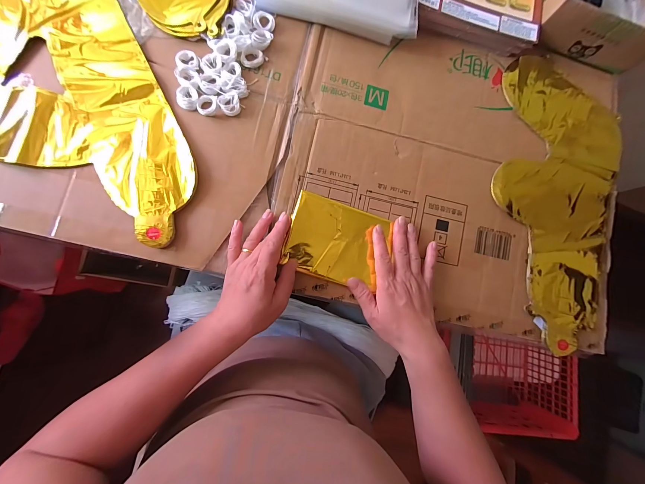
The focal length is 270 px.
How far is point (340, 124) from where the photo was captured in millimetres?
384

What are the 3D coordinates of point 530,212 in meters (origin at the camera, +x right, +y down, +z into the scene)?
(0.314, -0.045, 0.411)

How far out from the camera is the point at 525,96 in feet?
1.404

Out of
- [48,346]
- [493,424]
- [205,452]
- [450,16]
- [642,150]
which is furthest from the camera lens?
[48,346]

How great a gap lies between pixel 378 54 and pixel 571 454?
2.212 meters

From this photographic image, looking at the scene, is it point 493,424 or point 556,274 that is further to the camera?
point 493,424

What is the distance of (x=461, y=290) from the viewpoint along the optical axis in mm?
389

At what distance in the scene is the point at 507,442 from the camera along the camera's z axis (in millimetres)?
763

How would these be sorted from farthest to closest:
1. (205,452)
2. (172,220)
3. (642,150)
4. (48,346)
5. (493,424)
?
(48,346) > (642,150) > (493,424) > (172,220) > (205,452)

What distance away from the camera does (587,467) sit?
1416mm

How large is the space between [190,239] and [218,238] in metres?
0.034

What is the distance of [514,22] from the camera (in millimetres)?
411

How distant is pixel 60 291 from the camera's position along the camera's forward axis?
69.1 cm

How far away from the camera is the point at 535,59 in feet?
1.444

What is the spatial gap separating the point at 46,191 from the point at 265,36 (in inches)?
13.60

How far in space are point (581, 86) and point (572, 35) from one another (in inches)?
3.37

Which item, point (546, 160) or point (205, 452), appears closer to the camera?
point (205, 452)

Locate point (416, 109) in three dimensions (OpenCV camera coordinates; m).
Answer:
(0.139, -0.196, 0.404)

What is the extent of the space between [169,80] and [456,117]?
1.327ft

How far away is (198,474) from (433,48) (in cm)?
58.5

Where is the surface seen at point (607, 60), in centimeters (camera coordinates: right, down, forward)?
(46.2, -29.5, 44.2)

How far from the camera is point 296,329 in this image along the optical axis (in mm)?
471

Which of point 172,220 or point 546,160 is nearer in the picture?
point 172,220
